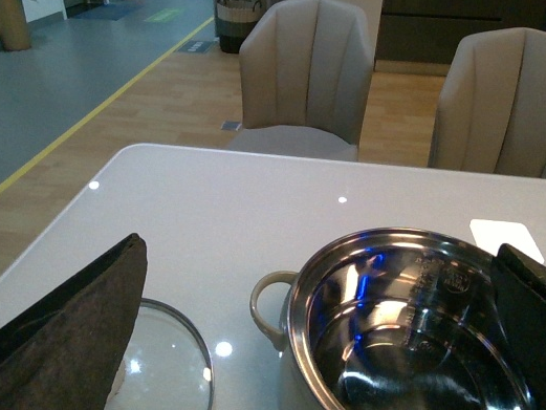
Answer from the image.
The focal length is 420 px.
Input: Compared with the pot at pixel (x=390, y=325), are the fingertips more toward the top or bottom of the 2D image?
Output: top
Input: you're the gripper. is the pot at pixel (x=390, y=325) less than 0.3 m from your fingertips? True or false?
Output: false
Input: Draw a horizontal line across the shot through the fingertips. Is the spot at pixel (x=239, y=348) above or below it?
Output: below
